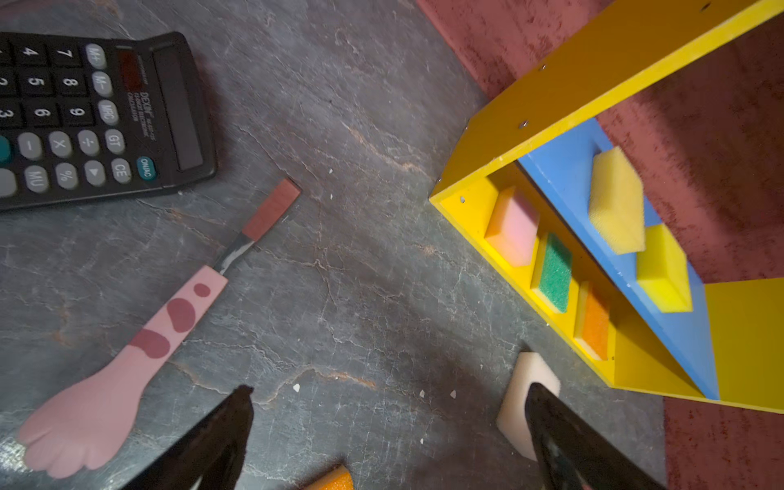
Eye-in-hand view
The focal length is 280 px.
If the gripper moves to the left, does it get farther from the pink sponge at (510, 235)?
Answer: Yep.
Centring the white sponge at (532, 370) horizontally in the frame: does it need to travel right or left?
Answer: left
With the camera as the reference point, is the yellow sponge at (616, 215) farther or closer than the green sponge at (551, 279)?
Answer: closer
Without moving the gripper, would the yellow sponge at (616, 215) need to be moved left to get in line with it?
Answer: Yep.
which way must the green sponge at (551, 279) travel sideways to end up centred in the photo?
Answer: left
